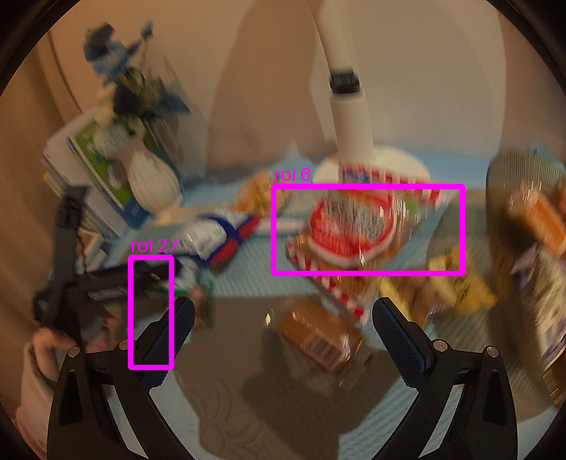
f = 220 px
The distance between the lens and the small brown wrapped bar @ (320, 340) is 5.7 inches.
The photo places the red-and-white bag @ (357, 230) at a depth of 5.8 inches.
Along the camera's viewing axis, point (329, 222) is 6.6 inches out.
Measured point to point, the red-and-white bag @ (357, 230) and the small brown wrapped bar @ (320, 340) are 3.3 inches apart.
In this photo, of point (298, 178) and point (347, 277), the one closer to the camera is point (347, 277).
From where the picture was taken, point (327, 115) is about 11.6 inches away.
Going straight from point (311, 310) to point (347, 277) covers 1.5 inches.
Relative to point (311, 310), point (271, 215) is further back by 3.4 inches.
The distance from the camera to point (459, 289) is 4.5 inches.
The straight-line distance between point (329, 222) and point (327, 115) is 8.7 inches.
